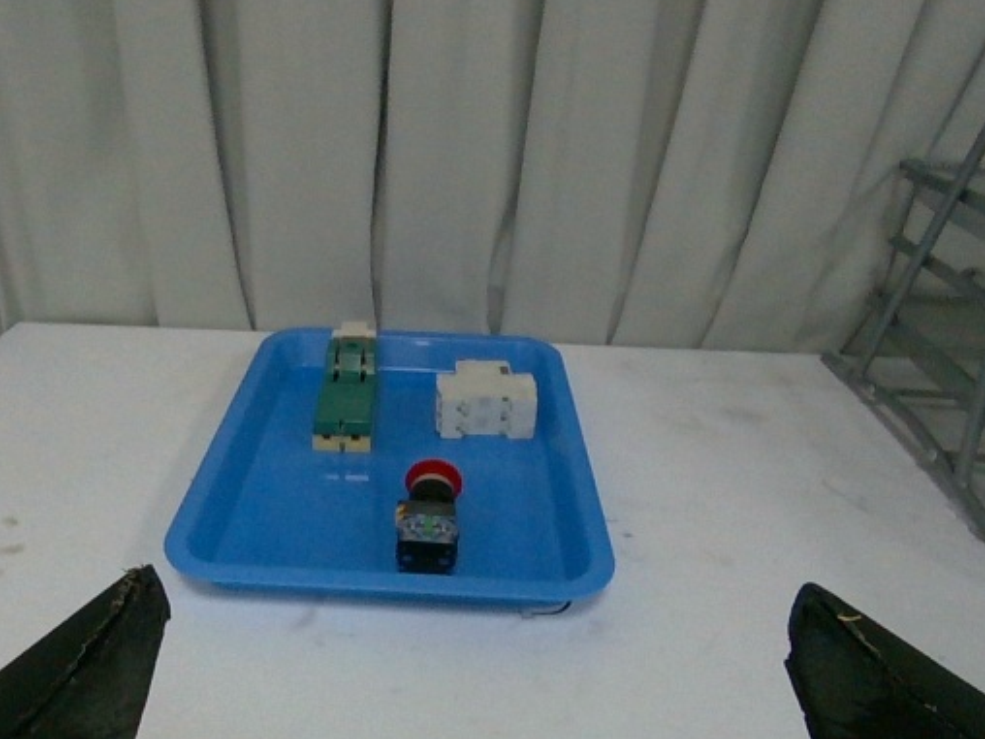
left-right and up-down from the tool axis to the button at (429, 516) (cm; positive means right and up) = [1.3, -22.4]
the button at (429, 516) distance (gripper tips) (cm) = 37.9
